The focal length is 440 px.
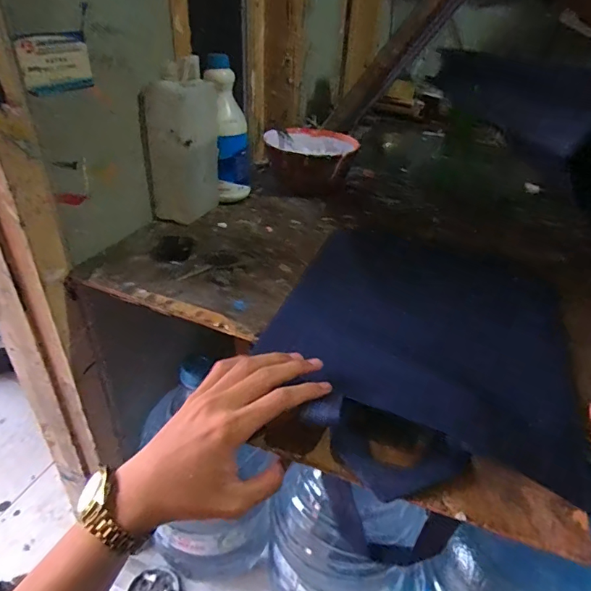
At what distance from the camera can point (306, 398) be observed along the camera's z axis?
1.127 ft

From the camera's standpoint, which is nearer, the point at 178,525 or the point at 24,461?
the point at 178,525

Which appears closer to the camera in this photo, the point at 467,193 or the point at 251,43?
the point at 251,43

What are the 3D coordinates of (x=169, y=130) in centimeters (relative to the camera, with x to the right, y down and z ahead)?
(-17.2, -22.4, 60.0)

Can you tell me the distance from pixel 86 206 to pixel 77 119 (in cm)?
10.3

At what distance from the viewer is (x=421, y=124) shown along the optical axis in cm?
141.7

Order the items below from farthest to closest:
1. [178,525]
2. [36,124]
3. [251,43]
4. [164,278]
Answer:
1. [251,43]
2. [178,525]
3. [164,278]
4. [36,124]

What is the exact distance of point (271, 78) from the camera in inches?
41.90

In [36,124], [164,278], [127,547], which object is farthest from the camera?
[164,278]

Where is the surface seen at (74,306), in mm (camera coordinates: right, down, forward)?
(-288, 15, 575)

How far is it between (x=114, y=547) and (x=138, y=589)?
2.160 ft

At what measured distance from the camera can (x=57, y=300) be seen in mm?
555

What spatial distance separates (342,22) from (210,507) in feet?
4.367

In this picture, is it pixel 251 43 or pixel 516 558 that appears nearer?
pixel 516 558

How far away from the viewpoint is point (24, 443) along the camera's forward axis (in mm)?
1101

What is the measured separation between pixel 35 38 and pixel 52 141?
97 millimetres

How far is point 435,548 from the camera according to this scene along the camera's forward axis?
44.9 centimetres

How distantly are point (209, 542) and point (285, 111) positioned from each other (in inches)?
37.72

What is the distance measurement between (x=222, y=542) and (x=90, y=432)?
0.970 feet

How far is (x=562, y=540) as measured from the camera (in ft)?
0.991

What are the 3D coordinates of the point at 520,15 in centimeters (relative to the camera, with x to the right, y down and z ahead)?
(79.9, -99.4, 156.5)

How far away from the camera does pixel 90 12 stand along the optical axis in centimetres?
48.7

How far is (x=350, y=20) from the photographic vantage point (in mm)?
1641
